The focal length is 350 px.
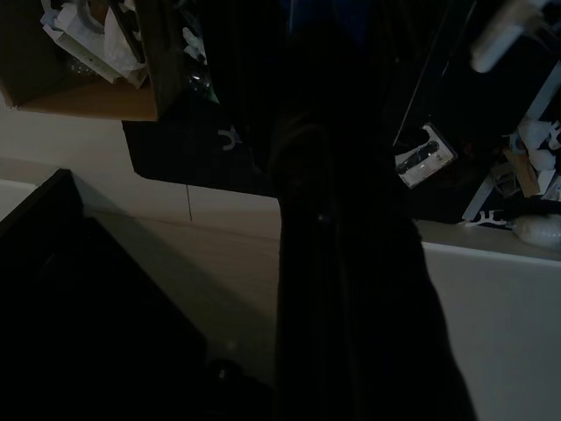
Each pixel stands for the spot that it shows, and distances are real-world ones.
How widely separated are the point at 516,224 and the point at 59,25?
896 mm

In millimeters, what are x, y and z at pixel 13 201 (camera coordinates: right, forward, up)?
(-553, 682, 30)

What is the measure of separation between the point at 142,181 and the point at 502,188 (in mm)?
753

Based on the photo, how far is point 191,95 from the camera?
23.38 inches

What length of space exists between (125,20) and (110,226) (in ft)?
1.72

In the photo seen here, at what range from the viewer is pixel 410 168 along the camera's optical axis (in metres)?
0.66

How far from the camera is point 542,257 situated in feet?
2.42

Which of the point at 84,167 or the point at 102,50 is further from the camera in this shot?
the point at 84,167

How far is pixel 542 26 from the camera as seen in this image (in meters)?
0.50

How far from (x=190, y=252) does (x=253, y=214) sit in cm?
21.3

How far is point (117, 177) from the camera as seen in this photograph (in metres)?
0.75

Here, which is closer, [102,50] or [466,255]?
[102,50]

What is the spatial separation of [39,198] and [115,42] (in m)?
0.41

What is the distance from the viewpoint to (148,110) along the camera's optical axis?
0.51 meters

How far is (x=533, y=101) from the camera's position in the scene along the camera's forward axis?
0.59 m

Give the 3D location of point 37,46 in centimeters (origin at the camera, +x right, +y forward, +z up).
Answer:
(-38.1, 51.4, 25.8)

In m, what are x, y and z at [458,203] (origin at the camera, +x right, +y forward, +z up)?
(0.367, 0.724, 0.028)

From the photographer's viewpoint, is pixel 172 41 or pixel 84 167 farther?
pixel 84 167

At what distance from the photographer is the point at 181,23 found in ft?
1.65

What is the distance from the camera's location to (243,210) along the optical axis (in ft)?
2.55

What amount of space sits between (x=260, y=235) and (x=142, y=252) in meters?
0.32

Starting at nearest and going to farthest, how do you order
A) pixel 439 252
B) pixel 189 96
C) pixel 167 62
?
pixel 167 62 < pixel 189 96 < pixel 439 252

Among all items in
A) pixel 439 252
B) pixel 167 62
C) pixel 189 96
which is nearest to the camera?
pixel 167 62
